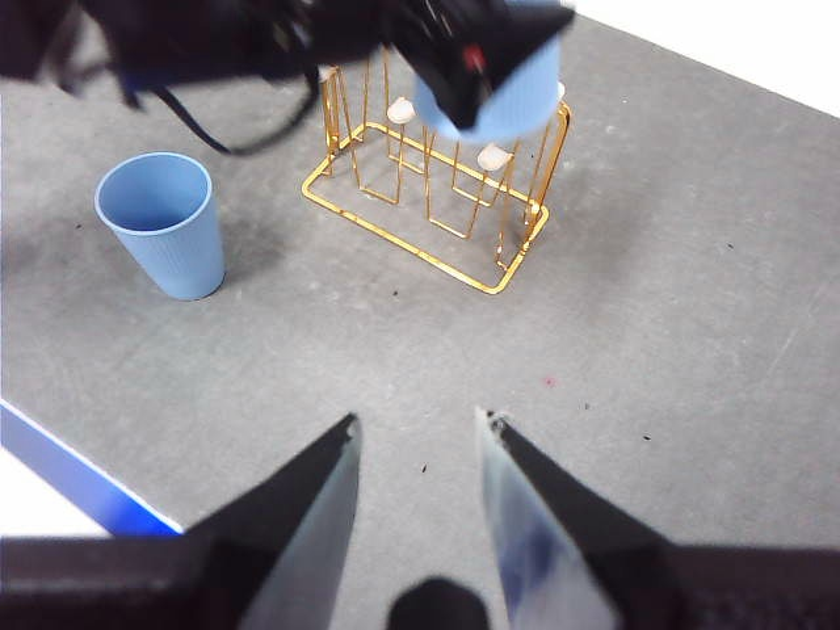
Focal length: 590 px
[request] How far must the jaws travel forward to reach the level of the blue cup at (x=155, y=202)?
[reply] 0.377 m.
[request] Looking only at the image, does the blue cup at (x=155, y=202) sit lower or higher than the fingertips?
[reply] Higher.
